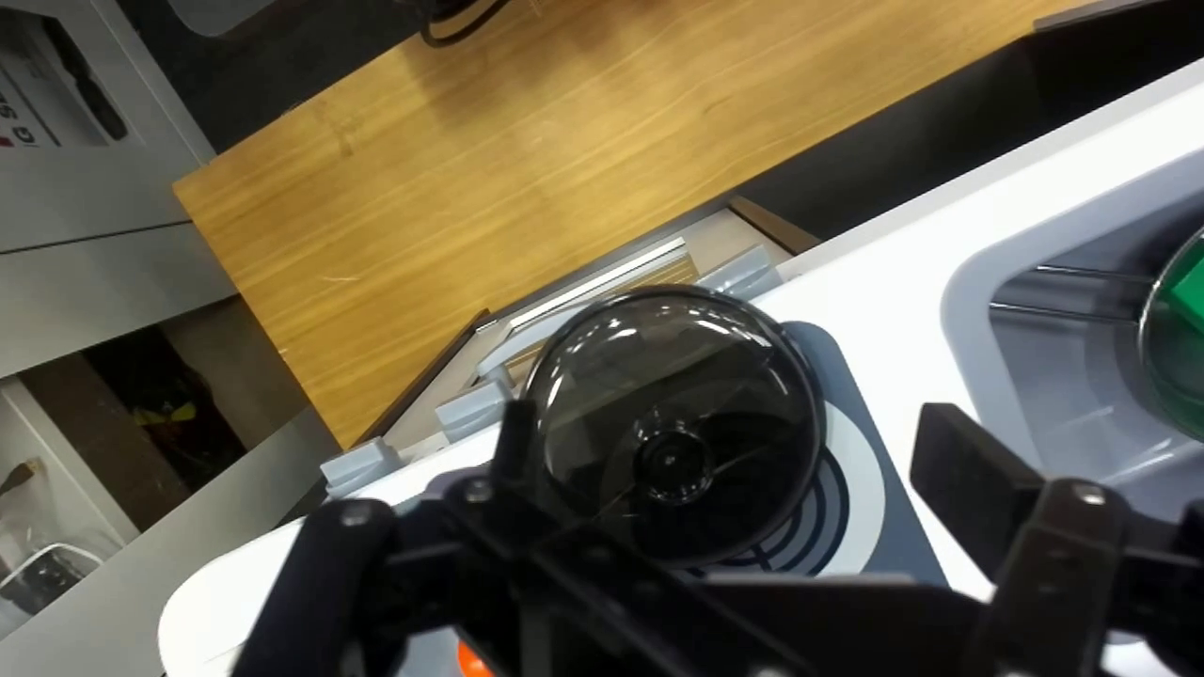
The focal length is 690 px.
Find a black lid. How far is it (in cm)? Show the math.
Position in the image: (672, 415)
Edge pixels: (537, 360), (809, 481)
Apparent size = √((809 - 537)² + (481 - 360)²) = 298 px
Real size ≈ 11.9 cm
Depth = focal length · real size / apparent size = 690 · 11.9 / 298 = 27.6 cm
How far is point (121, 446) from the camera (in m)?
0.904
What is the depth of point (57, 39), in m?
1.006
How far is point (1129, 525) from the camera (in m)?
0.111
